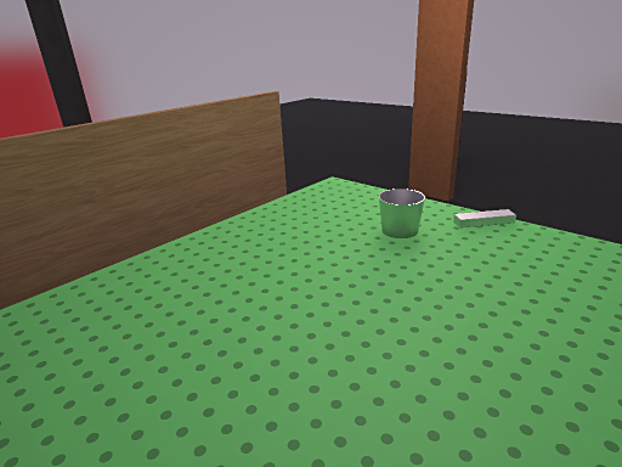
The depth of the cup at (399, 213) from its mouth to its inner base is 6.5 cm.
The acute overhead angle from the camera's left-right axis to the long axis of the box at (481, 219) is 6 deg.
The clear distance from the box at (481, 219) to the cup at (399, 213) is 7.5 cm.
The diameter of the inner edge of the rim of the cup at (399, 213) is 8.0 cm.
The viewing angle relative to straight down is 64 deg.
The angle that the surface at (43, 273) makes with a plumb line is 0 deg.
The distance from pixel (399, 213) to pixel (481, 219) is 17.3 cm.
